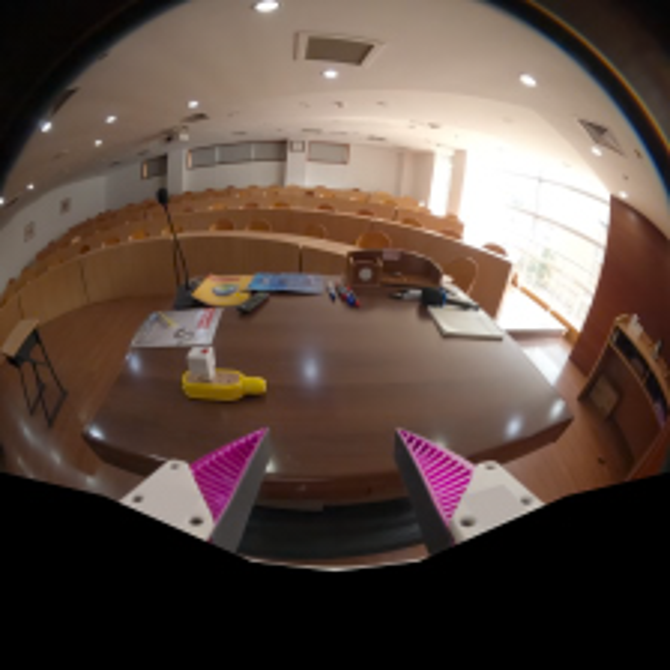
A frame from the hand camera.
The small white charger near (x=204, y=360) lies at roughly 44 cm from the camera.
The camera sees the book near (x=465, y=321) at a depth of 85 cm.
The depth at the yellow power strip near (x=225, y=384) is 47 cm.
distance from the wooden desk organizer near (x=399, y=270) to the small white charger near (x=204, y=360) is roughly 92 cm
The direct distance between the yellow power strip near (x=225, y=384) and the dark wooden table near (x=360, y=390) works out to 28 cm.
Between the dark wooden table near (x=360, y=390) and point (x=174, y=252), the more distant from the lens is point (x=174, y=252).
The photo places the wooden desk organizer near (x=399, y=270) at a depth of 112 cm.
